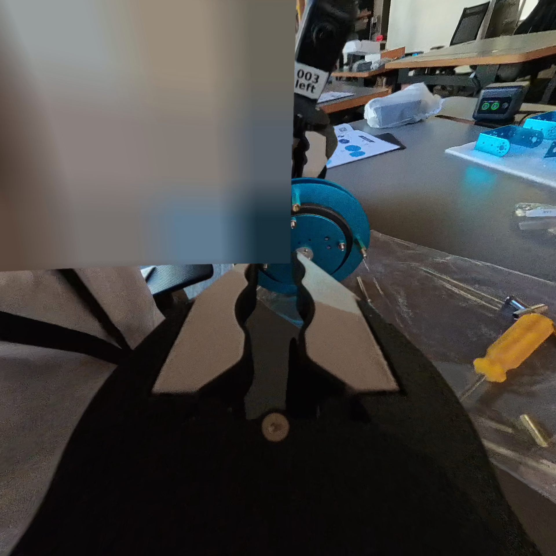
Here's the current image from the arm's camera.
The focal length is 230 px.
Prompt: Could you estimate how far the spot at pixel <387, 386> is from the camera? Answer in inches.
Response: 2.5 in

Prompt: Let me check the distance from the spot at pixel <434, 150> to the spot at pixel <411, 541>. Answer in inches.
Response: 23.8 in

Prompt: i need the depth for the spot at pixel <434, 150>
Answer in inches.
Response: 18.5 in

